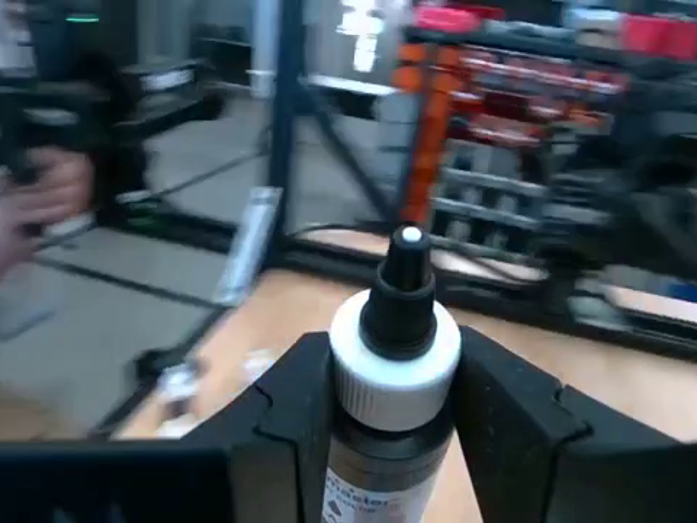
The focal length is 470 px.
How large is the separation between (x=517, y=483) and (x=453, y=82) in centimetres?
226.5

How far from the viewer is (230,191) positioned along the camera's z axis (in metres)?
3.192

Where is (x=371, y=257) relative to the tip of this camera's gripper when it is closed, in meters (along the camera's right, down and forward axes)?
(0.021, -0.024, 0.536)

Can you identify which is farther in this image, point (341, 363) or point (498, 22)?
point (498, 22)

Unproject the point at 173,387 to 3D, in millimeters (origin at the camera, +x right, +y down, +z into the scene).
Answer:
(-133, 96, 358)

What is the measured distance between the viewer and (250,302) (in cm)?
53.7

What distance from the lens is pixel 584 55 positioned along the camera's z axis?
183.8cm

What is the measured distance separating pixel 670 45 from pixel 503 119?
628mm

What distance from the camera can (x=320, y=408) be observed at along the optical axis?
0.082 metres

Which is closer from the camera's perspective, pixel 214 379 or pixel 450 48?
pixel 214 379

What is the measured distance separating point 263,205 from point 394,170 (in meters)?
2.036

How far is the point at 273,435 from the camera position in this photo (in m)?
0.060

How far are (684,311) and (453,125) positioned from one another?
1688 mm

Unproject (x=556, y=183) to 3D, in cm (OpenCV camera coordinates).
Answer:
(17.4, -6.5, 39.5)

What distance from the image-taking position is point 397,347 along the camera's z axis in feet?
0.293

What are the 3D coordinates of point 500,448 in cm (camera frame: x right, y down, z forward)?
(2.5, 3.1, 7.8)

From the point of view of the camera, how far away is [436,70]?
7.119ft

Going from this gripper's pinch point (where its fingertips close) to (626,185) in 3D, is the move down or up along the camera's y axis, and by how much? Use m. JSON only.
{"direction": "up", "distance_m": 0.079}

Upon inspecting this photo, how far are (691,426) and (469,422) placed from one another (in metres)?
0.479

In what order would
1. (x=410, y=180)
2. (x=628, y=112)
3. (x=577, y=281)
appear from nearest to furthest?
(x=628, y=112) < (x=577, y=281) < (x=410, y=180)

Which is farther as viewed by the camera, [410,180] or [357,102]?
[357,102]

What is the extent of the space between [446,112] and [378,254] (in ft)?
5.676

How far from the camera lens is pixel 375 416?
9.2 centimetres

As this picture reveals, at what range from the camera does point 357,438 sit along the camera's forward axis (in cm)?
9.7

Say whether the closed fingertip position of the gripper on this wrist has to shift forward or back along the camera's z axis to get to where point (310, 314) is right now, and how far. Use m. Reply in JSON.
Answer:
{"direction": "forward", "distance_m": 0.425}

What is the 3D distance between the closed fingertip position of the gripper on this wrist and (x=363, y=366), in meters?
0.021

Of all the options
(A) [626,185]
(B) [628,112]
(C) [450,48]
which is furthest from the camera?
(C) [450,48]
